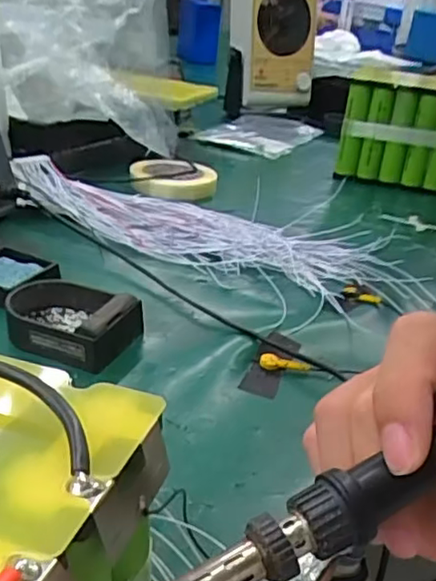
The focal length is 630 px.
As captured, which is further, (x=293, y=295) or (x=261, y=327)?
(x=293, y=295)

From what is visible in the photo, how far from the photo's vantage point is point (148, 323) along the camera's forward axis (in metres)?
0.566

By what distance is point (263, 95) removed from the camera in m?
1.335

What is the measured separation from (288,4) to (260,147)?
1.183 feet

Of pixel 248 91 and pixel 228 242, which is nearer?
pixel 228 242

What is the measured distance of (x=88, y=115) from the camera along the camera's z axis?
34.95 inches

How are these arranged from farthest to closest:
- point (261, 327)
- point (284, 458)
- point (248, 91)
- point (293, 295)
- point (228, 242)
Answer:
point (248, 91) > point (228, 242) > point (293, 295) > point (261, 327) > point (284, 458)

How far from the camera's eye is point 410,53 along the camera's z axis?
2.614 meters

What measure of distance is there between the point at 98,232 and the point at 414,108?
0.532 meters

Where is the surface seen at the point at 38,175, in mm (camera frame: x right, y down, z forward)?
(-209, -129, 782)

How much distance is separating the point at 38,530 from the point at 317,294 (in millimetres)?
482

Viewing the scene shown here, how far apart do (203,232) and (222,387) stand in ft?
0.857

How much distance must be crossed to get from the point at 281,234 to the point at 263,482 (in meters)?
0.373

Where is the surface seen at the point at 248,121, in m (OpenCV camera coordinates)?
(0.060, -0.317, 1.304)

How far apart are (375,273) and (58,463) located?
53.2cm

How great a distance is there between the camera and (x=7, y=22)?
2.871ft

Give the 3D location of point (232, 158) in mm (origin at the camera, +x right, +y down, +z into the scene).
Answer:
(25, -213, 1121)

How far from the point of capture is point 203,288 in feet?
2.036

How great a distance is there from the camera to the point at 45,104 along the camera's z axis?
0.853 metres

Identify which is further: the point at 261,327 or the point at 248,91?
the point at 248,91

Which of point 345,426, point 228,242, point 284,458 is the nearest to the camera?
point 345,426

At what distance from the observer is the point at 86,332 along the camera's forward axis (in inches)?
18.99

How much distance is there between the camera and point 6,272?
0.601 meters
